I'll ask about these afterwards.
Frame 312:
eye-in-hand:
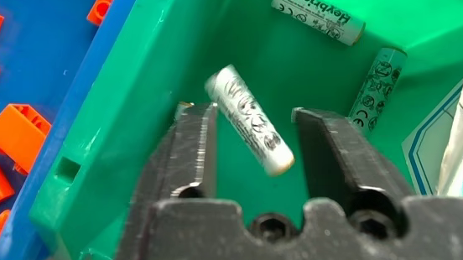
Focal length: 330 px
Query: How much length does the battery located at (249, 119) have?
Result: My estimate is 0.048 m.
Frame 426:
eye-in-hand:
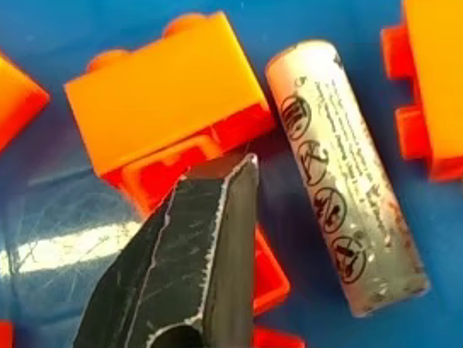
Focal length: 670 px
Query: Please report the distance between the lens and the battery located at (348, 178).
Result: 0.107 m or so.
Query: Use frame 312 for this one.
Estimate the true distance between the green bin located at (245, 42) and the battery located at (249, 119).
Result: They're about 0.069 m apart.
